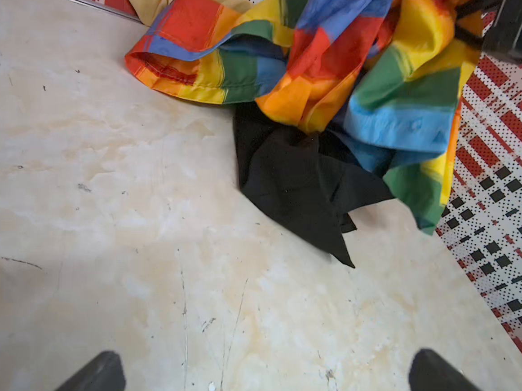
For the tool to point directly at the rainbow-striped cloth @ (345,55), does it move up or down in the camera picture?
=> up
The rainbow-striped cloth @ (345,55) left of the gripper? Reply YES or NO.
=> NO.
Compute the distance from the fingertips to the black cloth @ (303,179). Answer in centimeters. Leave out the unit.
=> 26.3
